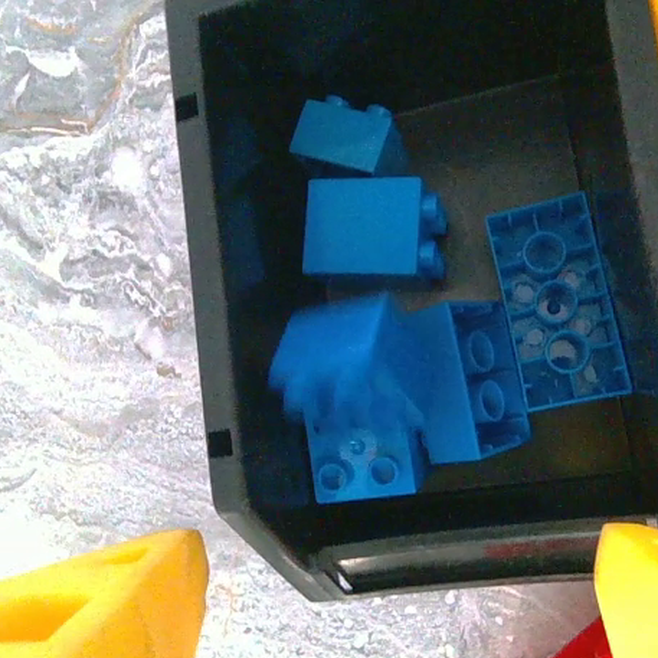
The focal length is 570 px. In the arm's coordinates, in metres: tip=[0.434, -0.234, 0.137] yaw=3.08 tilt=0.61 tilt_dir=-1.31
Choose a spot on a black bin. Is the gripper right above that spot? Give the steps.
Black bin: pixel (524, 101)
Where the gripper would land: (465, 483)
Error right in the picture: about 0.025 m
Error up in the picture: about 0.138 m
Picture right, in the arm's axes = (cos(yaw), sin(yaw)) = (cos(3.08), sin(3.08)) = (-0.998, 0.062)
Picture up, in the arm's axes = (-sin(yaw), cos(yaw)) = (-0.062, -0.998)
Move = error right * picture right + error up * picture up = 0.025 * (-0.998, 0.062) + 0.138 * (-0.062, -0.998) = (-0.034, -0.136) m
Target = tip + move = (0.434, -0.234) + (-0.034, -0.136) = (0.400, -0.370) m
Length of the move = sqrt((-0.034)^2 + (-0.136)^2) = 0.140 m
Lined up (within 0.02 m)? 0.140 >= 0.02, so no
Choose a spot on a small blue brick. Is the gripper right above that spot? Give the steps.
Small blue brick: pixel (346, 143)
Where the gripper would land: (465, 483)
Error right in the picture: about -0.034 m
Error up in the picture: about 0.113 m
Picture right, in the arm's axes = (cos(yaw), sin(yaw)) = (cos(3.08), sin(3.08)) = (-0.998, 0.062)
Picture up, in the arm's axes = (-sin(yaw), cos(yaw)) = (-0.062, -0.998)
Move = error right * picture right + error up * picture up = -0.034 * (-0.998, 0.062) + 0.113 * (-0.062, -0.998) = (0.027, -0.115) m
Target = tip + move = (0.434, -0.234) + (0.027, -0.115) = (0.461, -0.349) m
Length of the move = sqrt(0.027^2 + (-0.115)^2) = 0.118 m
Lined up (within 0.02 m)? 0.118 >= 0.02, so no
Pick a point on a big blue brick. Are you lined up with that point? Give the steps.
Big blue brick: pixel (474, 411)
Where the gripper would land: (465, 483)
Error right in the picture: about 0.005 m
Error up in the picture: about 0.025 m
Picture right, in the arm's axes = (cos(yaw), sin(yaw)) = (cos(3.08), sin(3.08)) = (-0.998, 0.062)
Picture up, in the arm's axes = (-sin(yaw), cos(yaw)) = (-0.062, -0.998)
Move = error right * picture right + error up * picture up = 0.005 * (-0.998, 0.062) + 0.025 * (-0.062, -0.998) = (-0.007, -0.025) m
Target = tip + move = (0.434, -0.234) + (-0.007, -0.025) = (0.427, -0.259) m
Length of the move = sqrt((-0.007)^2 + (-0.025)^2) = 0.026 m
Lined up (within 0.02 m)? 0.026 >= 0.02, so no
